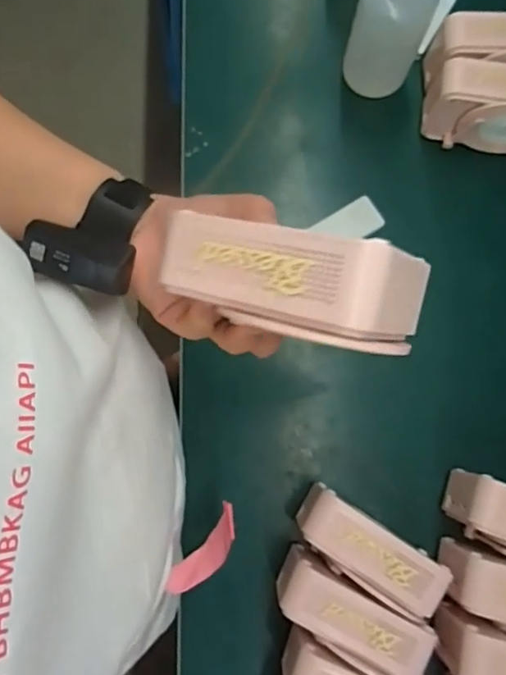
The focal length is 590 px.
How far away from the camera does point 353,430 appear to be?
2.069 ft

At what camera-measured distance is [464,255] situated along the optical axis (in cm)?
71.9

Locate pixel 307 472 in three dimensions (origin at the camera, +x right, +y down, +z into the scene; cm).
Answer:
(5.4, 13.3, 61.7)

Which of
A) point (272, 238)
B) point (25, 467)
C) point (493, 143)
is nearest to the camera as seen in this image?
point (25, 467)

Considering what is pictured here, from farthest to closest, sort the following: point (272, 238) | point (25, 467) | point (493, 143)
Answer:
point (493, 143), point (272, 238), point (25, 467)

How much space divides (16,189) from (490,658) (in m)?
0.51

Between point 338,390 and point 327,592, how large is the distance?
0.20m

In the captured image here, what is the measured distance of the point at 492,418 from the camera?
27.94 inches

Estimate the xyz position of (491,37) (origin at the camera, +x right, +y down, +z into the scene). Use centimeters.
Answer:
(24.2, -31.0, 59.1)

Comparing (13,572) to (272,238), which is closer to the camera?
(13,572)

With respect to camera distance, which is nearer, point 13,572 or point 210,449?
point 13,572

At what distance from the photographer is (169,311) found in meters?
0.39

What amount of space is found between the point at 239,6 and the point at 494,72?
0.32m

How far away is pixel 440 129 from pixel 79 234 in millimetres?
462

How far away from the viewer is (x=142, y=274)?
0.39 metres

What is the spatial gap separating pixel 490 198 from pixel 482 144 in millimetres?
74

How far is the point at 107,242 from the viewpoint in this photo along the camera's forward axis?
364 millimetres

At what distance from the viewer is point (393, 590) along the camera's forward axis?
1.678ft

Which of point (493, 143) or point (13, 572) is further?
point (493, 143)

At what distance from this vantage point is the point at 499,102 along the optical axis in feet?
1.92

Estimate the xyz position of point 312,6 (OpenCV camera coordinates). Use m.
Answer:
(0.073, -0.412, 0.698)

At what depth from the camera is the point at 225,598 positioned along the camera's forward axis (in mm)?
614

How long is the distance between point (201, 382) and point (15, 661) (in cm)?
46.1
